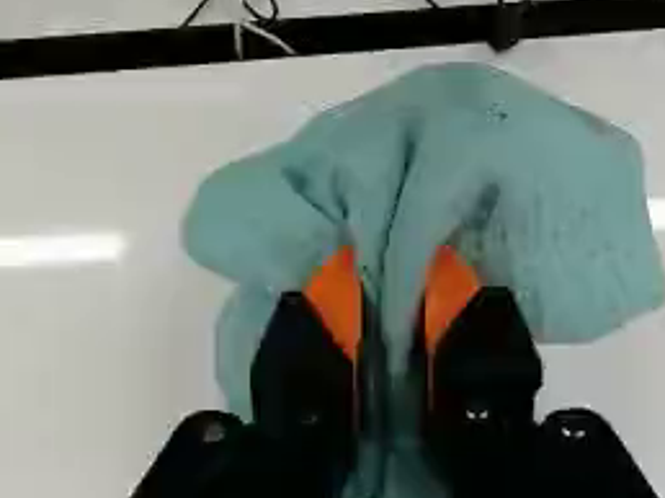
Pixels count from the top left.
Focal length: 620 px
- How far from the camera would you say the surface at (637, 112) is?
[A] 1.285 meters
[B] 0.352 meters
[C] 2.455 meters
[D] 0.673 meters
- [B] 0.352 meters
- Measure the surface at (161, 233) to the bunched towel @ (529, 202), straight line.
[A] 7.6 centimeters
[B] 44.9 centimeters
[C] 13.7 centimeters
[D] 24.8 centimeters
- [D] 24.8 centimeters
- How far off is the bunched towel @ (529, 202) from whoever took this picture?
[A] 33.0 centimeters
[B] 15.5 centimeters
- [B] 15.5 centimeters
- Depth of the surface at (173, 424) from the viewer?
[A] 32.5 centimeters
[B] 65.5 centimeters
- [A] 32.5 centimeters
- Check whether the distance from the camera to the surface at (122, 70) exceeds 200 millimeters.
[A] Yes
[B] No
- [A] Yes
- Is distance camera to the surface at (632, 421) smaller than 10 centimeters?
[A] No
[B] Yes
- [A] No
